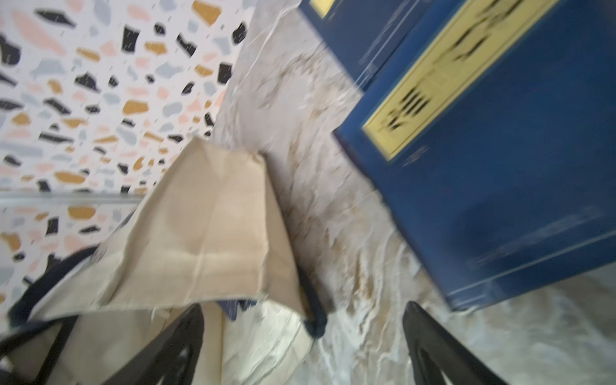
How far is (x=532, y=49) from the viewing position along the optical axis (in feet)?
0.299

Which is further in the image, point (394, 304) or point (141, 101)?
point (141, 101)

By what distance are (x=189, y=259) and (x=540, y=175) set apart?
26.7cm

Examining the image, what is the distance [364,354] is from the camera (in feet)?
0.705

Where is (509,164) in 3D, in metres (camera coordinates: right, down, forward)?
(0.097, -0.012, 0.101)

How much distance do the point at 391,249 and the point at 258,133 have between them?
30.9 centimetres

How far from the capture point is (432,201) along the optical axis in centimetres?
12.4

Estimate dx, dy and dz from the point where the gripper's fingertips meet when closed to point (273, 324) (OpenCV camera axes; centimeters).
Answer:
(-4.7, 13.7, 23.1)

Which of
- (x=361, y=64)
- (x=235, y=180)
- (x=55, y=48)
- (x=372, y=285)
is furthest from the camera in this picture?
(x=55, y=48)

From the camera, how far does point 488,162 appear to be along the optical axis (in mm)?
106

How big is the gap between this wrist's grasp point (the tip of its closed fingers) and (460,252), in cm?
8.8

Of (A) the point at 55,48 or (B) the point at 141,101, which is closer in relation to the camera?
(A) the point at 55,48

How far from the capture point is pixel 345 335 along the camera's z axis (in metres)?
0.234

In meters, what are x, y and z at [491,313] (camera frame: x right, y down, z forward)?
(0.124, 0.075, 0.142)

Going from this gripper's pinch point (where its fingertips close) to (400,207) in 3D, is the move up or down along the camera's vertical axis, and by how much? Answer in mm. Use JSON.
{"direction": "up", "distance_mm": 41}

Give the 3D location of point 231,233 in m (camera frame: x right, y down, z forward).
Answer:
(-0.083, 0.045, 0.249)

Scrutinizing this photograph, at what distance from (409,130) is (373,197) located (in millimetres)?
91

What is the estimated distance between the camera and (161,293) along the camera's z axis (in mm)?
196

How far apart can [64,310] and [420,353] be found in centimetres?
28.1

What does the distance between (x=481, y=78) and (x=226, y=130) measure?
524mm

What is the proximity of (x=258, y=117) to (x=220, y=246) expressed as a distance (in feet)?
0.843

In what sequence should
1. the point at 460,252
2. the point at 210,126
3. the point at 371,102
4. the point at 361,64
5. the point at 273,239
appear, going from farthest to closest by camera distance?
the point at 210,126 → the point at 273,239 → the point at 361,64 → the point at 371,102 → the point at 460,252

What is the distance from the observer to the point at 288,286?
0.222 meters

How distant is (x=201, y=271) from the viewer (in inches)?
8.44

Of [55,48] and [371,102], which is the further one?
[55,48]

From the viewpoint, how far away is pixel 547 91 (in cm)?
9.0

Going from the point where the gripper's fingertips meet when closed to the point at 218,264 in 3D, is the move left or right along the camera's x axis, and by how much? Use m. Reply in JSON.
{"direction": "left", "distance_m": 0.087}
